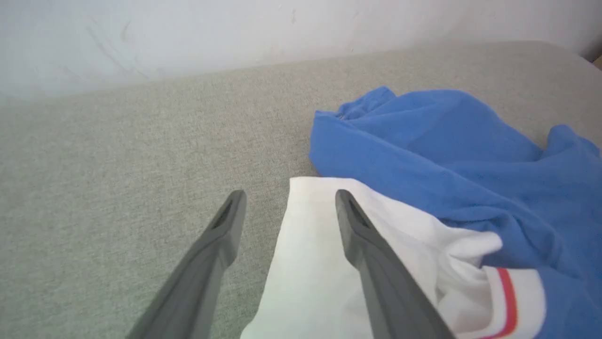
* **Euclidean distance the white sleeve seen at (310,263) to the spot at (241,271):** 4 cm
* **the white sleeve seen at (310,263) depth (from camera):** 13 cm
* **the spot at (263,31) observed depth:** 34 cm
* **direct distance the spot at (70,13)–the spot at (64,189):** 23 cm
